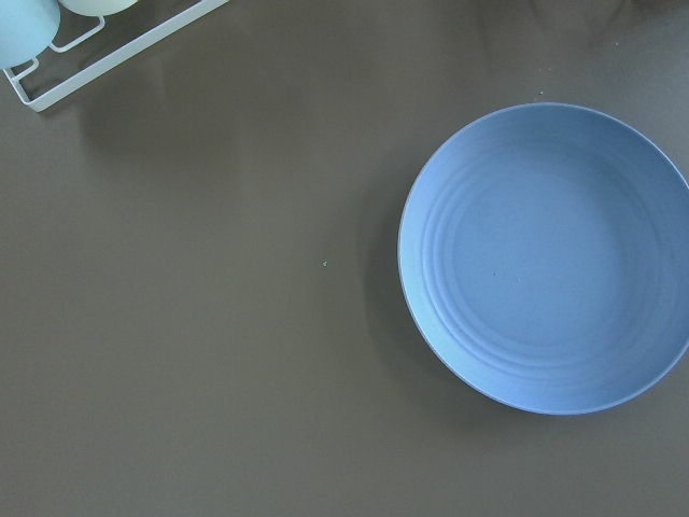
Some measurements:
For this image, determine the depth of the spot at pixel (593, 100).

approx. 39.9 centimetres

Where along the depth axis is the spot at pixel (338, 40), counting from the camera?

approx. 40.4 centimetres

depth from camera for the spot at pixel (466, 227)

approx. 38.3 centimetres

What's the distance from my viewpoint to the spot at pixel (634, 157)?

approx. 37.5 centimetres

How far off is the spot at pixel (177, 402) from whoever took this picture?

approx. 36.9 centimetres

